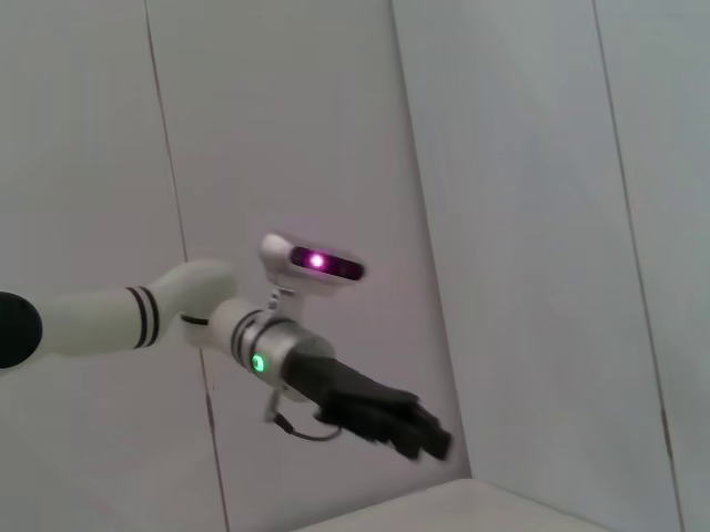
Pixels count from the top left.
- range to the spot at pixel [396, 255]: 106.1 cm.
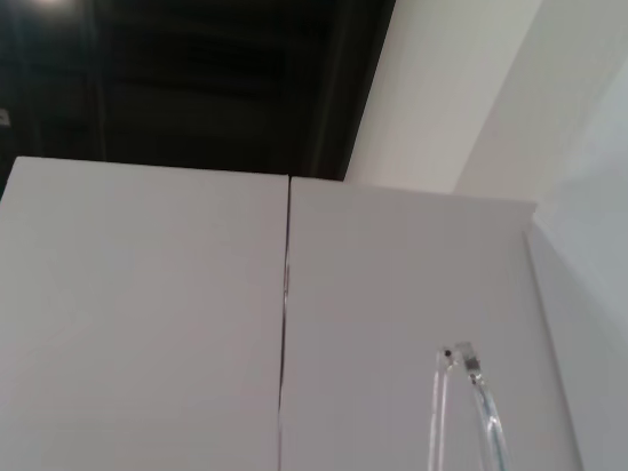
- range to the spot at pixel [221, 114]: 299.9 cm.
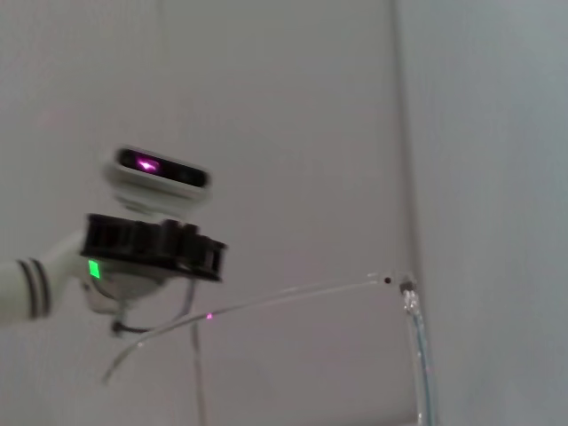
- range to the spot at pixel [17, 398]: 75.0 cm.
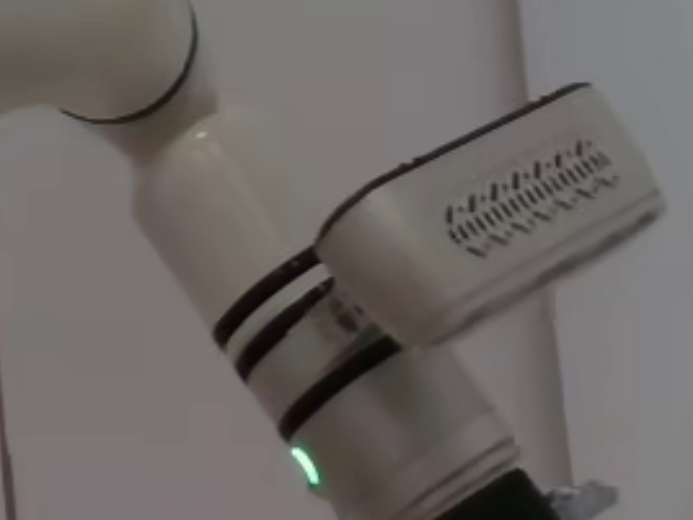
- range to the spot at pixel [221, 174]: 50.2 cm.
